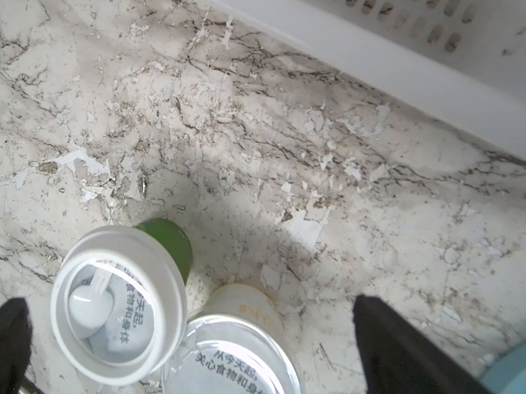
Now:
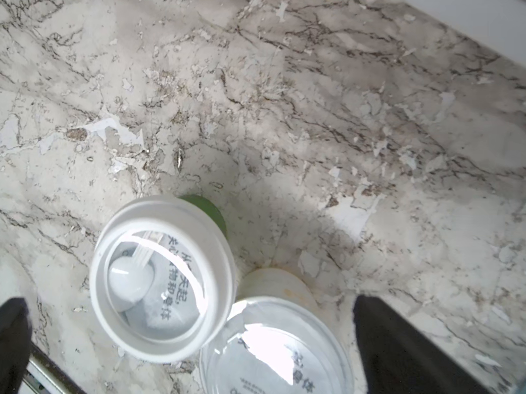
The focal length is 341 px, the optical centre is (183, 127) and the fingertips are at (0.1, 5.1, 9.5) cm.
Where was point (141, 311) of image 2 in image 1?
[103, 336]
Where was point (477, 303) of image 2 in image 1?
[429, 304]
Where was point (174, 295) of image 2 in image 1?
[131, 319]
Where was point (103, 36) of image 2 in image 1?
[66, 73]
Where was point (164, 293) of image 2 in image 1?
[122, 318]
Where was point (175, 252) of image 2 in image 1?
[131, 278]
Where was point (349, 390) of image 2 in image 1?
out of view
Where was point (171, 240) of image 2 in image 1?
[123, 268]
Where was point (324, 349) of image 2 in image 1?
[274, 362]
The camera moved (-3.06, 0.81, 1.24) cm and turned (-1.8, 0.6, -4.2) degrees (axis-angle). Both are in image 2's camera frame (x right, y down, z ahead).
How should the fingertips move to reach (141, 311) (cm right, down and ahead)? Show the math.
In image 1: (103, 336)
Lens distortion: small
With the camera's turn undone = (103, 336) rotated by (1.8, -0.6, 4.2) degrees = (86, 316)
Disparity in x = 86 − 141 = -55 px
Pixels from centre = 86 − 183 = -97 px
Depth = (focal length × move right − pixels from centre × move ahead) / disparity = (341 × (-3.06) − (-97) × 1.24) / (-55) = (-1043.46 − (-120.28)) / (-55) = -923.18 / (-55) = 16.8 cm
Right of the camera ≈ -2.1 cm
Down from the camera ≈ 8.5 cm
Offset = (right, down, depth) − fingertips = (-2.1, 8.5, 16.8) − (0.1, 5.1, 9.5) = (-2.2, 3.4, 7.3) cm
Between the fingers? no
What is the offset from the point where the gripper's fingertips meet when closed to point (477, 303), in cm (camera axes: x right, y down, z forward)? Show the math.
In image 1: (429, 304)
Lens distortion: small
With the camera's turn undone = (429, 304) rotated by (1.8, -0.6, 4.2) degrees = (407, 306)
Disparity in x = 407 − 477 = -70 px
Pixels from centre = 407 − 183 = 224 px
Depth = (focal length × move right − pixels from centre × move ahead) / disparity = (341 × (-3.06) − 224 × 1.24) / (-70) = (-1043.46 − 277.76) / (-70) = -1321.22 / (-70) = 18.9 cm
Right of the camera ≈ 16.3 cm
Down from the camera ≈ 9.1 cm
Offset = (right, down, depth) − fingertips = (16.3, 9.1, 18.9) − (0.1, 5.1, 9.5) = (16.2, 4.0, 9.4) cm
Between the fingers? no
